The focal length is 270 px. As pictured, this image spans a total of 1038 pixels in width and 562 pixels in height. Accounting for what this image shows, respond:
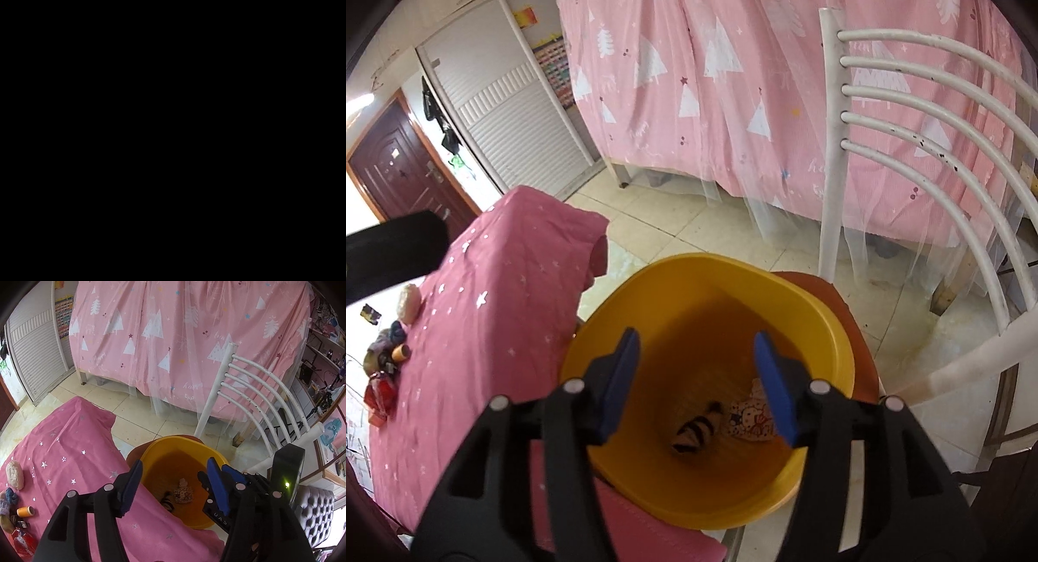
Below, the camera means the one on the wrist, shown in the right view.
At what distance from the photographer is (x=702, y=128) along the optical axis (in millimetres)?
914

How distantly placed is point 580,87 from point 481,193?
5.068 ft

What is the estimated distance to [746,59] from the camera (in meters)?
0.601

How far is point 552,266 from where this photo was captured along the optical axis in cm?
23.7

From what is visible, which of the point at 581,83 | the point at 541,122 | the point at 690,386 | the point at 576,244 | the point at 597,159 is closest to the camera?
the point at 576,244

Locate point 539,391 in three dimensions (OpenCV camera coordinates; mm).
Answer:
(-101, 76, 136)

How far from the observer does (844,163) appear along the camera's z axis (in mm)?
284

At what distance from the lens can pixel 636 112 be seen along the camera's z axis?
3.526ft

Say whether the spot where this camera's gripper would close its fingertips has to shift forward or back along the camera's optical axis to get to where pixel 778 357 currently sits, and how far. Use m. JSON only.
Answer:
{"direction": "back", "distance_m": 0.035}

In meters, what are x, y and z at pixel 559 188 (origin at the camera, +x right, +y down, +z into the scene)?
(-1.147, -0.693, 1.928)

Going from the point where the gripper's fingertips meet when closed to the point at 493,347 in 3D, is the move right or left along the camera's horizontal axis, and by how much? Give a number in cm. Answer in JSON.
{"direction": "left", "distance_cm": 12.0}

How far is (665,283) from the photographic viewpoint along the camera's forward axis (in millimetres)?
281

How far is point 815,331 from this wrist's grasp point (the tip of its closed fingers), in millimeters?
122

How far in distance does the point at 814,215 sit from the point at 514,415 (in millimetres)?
884

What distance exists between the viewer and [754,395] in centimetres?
34.3

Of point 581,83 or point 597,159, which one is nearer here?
point 581,83

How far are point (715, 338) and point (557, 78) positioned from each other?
2.274 meters

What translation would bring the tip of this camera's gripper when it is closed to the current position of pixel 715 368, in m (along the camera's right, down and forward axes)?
(0.024, 0.103, 0.243)

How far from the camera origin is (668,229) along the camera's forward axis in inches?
52.23

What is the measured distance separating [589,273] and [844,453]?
1.231 feet

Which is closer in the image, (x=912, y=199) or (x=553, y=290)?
(x=553, y=290)

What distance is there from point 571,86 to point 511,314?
2.279 m

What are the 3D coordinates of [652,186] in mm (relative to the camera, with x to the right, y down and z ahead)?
(-287, -549, 1627)

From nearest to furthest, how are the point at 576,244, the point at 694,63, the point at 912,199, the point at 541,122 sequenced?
the point at 576,244, the point at 912,199, the point at 694,63, the point at 541,122

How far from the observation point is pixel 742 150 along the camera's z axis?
32.62 inches

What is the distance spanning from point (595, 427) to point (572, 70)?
1766mm

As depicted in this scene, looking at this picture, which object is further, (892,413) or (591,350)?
(591,350)
